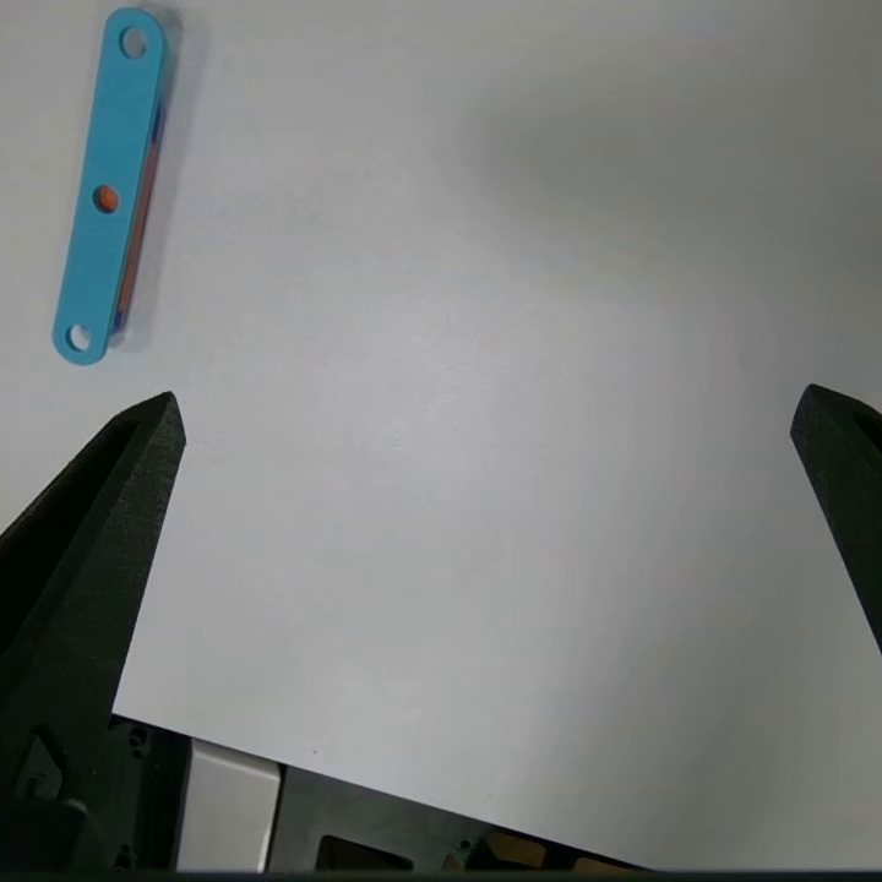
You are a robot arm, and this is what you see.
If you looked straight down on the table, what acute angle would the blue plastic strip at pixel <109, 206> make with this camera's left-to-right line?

~71°

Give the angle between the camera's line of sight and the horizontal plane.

~70°

